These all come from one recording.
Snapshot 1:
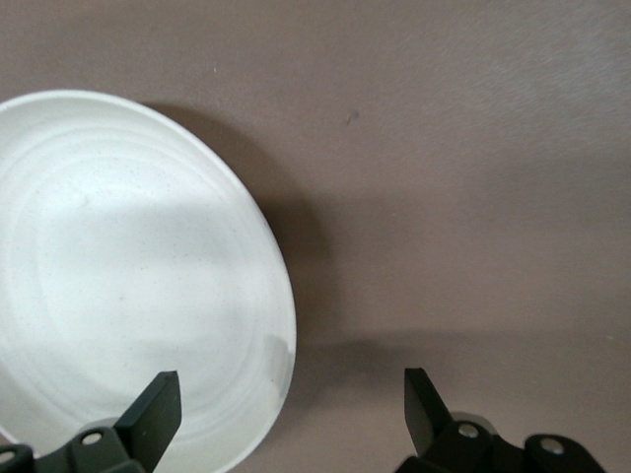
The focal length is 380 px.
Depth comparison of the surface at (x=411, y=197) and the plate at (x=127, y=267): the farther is the plate at (x=127, y=267).
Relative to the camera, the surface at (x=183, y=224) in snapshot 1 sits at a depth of 18.1 cm.
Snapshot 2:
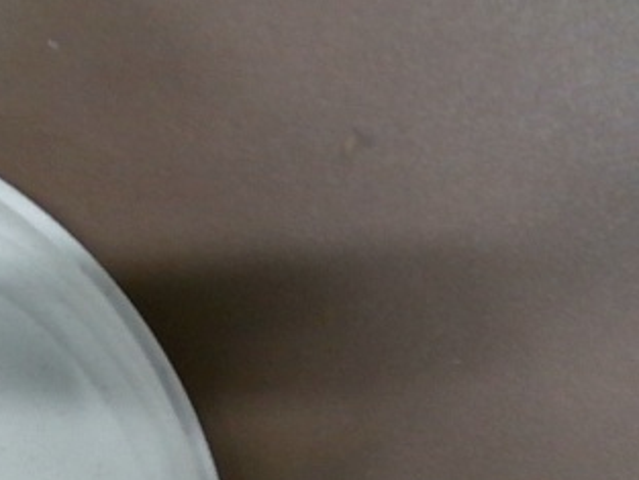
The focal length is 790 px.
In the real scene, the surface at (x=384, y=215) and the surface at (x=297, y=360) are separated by 3.3 cm, point to point.
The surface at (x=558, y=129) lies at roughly 14.4 cm from the camera.
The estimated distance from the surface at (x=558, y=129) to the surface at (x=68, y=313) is 10.0 cm.
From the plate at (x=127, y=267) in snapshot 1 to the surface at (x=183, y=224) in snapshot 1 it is 4.2 cm.
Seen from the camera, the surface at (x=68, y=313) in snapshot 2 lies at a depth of 15.7 cm.
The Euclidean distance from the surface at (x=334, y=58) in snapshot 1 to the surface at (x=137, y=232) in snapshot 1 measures 12.4 cm.
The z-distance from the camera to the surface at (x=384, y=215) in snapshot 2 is 15.0 cm.
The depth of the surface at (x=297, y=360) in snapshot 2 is 15.5 cm.
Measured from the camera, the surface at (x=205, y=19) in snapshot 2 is 15.2 cm away.
